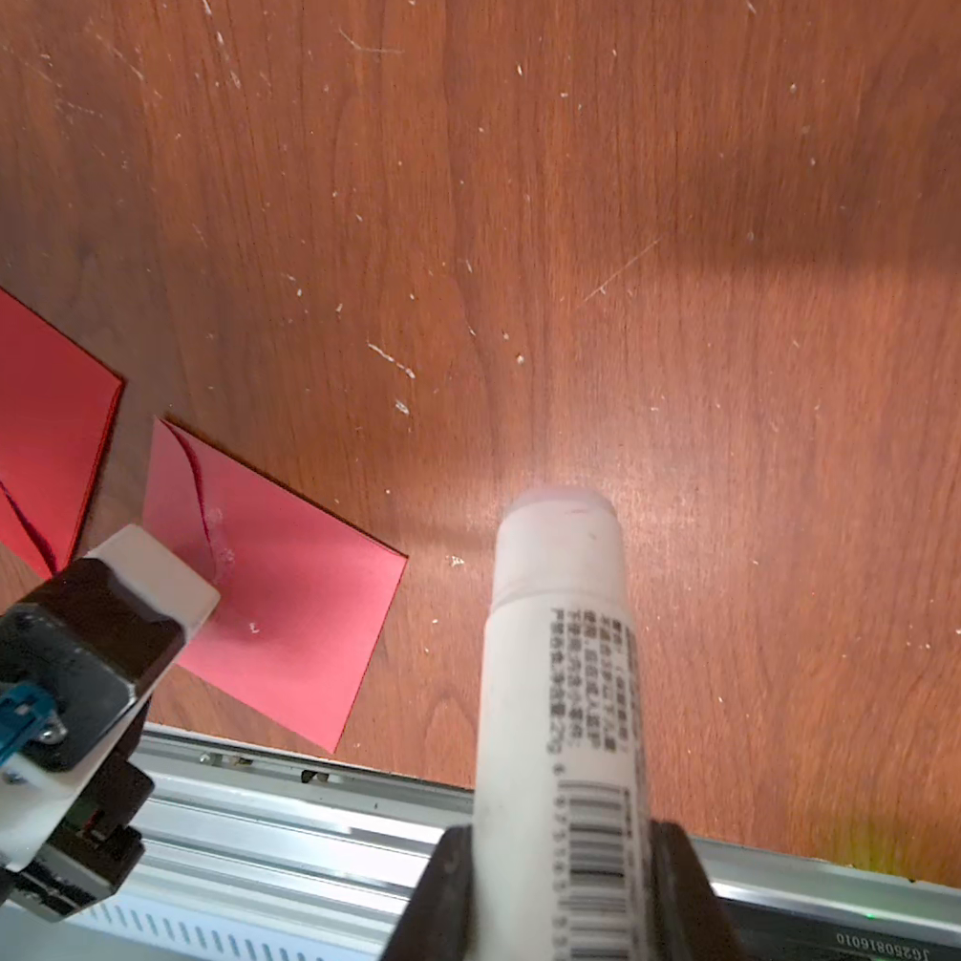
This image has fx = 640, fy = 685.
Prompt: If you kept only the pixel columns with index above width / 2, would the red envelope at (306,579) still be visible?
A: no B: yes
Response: A: no

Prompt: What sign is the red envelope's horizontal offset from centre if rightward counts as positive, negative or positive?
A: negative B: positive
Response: A: negative

